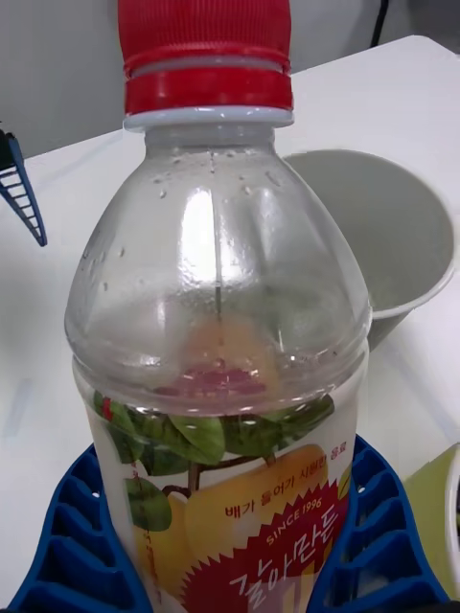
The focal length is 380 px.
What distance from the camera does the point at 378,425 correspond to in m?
0.463

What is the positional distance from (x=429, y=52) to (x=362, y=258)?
0.759 m

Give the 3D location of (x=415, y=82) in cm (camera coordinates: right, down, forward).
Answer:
(42.0, -50.3, 82.4)

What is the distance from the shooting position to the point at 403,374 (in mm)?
495

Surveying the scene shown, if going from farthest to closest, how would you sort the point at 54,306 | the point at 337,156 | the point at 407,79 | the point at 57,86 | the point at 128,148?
1. the point at 57,86
2. the point at 407,79
3. the point at 128,148
4. the point at 54,306
5. the point at 337,156

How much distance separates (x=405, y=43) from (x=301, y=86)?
0.313m

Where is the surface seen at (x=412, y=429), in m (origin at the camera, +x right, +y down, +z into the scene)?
(0.228, 0.148, 0.457)

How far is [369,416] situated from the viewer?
46.9 centimetres

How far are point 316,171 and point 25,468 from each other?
1.587 ft

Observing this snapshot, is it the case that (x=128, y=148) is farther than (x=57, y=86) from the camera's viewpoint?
No

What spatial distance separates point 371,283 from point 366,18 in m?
1.860

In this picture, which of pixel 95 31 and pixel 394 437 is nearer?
pixel 394 437

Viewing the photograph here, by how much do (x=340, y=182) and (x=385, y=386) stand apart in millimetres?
265

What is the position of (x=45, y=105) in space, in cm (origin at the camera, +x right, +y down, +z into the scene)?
(-70.2, -79.2, 144.6)

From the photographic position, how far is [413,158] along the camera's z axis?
69.6 cm

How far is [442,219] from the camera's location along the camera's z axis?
338 millimetres

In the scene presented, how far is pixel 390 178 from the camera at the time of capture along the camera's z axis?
38.0 cm

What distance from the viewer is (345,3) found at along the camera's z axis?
1.611 metres

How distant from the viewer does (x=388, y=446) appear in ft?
1.473

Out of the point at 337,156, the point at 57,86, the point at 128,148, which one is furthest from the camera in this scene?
the point at 57,86

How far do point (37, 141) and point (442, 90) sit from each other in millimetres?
1461

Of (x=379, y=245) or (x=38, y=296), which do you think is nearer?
(x=379, y=245)

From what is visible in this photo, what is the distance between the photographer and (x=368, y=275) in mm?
469
